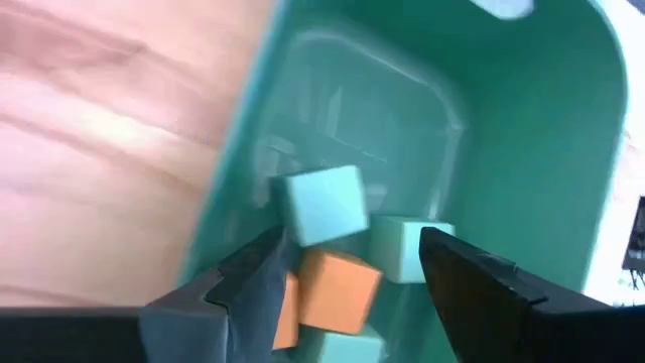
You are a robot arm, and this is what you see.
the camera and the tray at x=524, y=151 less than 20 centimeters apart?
yes

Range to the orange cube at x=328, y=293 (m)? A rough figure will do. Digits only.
0.14

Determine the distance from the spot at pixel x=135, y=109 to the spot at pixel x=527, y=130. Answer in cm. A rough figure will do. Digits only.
19

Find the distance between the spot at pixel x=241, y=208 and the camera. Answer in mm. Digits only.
155

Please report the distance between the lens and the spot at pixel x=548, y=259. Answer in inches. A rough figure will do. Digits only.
6

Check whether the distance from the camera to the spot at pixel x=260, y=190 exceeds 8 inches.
no

